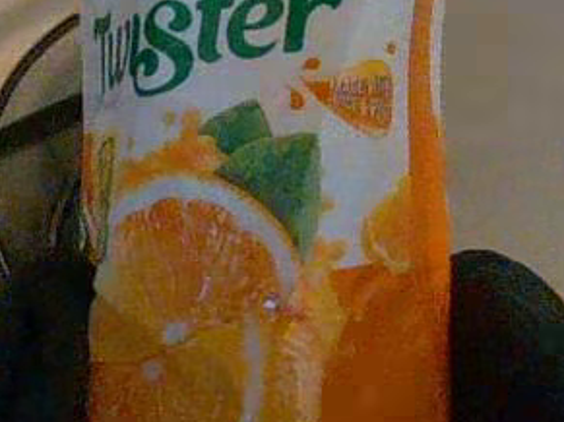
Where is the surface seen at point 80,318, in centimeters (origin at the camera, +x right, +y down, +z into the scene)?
(-2.1, 1.1, 8.0)

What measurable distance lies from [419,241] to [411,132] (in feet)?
0.036

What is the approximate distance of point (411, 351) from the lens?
0.079 meters

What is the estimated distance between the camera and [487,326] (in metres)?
0.081

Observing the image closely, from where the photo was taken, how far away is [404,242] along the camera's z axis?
79 mm

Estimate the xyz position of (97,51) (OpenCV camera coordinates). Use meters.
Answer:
(-0.021, -0.018, 0.087)

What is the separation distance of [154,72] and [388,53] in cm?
2.4

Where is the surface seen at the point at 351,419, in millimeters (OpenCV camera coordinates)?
(6, 20, 75)

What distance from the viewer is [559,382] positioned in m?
0.071

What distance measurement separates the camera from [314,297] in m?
0.075

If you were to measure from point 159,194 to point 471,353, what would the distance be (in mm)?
36

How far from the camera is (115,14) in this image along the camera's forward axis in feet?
0.277

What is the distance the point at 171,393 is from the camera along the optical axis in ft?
0.245

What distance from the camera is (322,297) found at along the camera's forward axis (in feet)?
0.247

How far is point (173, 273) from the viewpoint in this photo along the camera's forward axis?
0.076 m
